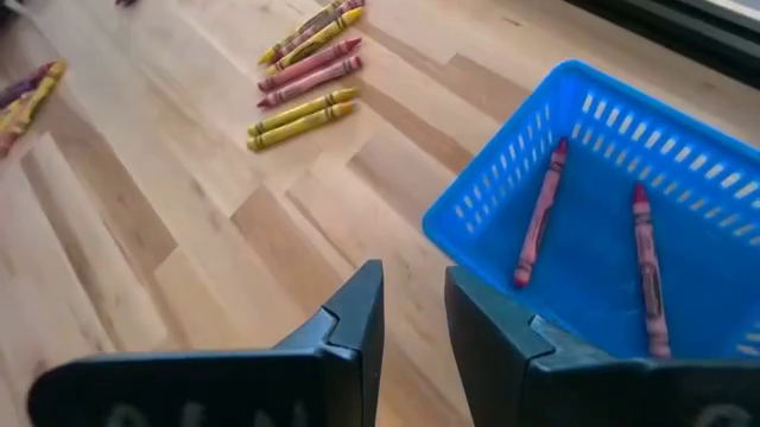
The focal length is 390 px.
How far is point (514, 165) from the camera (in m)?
0.212
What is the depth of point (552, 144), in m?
0.228
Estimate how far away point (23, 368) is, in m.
0.314
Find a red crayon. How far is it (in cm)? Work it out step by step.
Location: (529, 254)
Edges: (519, 286), (564, 137)
Size in pixels = √((564 - 519)² + (286 - 137)²) = 156 px
Actual size ≈ 9.2 cm
Depth = focal length · actual size / size in pixels = 390 · 9.2 / 156 = 23.0 cm
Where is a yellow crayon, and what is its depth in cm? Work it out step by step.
Location: (263, 141)
Edges: (248, 146), (354, 105)
Size in pixels = √((354 - 248)² + (146 - 105)²) = 114 px
Actual size ≈ 9.1 cm
Depth = focal length · actual size / size in pixels = 390 · 9.1 / 114 = 31.1 cm
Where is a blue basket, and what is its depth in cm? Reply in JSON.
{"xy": [637, 142], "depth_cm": 19.3}
